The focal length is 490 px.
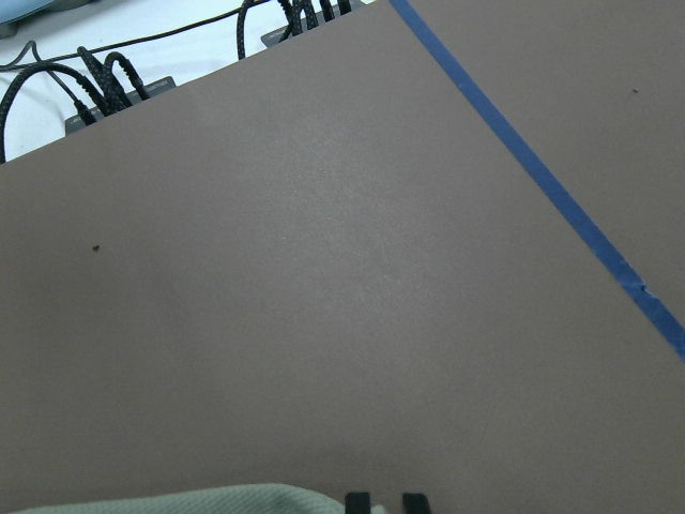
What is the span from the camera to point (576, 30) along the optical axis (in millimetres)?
290

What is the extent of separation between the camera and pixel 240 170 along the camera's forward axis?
0.263m

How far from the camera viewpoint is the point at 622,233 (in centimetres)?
23.4

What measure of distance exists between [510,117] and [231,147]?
0.151m

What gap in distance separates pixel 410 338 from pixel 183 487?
11.2 centimetres

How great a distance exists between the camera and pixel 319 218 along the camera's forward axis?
248mm

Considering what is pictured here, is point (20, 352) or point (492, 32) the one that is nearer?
point (20, 352)

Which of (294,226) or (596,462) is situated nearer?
(596,462)

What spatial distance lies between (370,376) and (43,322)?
0.156m

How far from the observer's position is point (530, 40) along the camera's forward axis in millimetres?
289

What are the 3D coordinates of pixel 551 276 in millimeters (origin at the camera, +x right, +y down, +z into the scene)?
(95, 10, 227)

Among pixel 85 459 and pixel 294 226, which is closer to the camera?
pixel 85 459

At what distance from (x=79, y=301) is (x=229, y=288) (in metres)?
0.073

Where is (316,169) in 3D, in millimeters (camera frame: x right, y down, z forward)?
(-14, -45, 260)

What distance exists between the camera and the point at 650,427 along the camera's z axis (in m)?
0.198

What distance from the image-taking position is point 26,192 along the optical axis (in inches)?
10.47

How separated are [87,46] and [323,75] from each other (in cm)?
28.5

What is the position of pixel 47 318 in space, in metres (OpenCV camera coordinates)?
(-0.140, 0.030, 0.234)

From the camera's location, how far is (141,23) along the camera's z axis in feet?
1.479

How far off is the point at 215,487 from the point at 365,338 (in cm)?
8.6

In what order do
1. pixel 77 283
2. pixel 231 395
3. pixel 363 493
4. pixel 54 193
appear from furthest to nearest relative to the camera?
1. pixel 54 193
2. pixel 77 283
3. pixel 231 395
4. pixel 363 493

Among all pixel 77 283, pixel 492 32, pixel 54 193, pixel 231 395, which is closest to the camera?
pixel 231 395

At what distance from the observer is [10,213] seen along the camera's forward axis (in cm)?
26.1
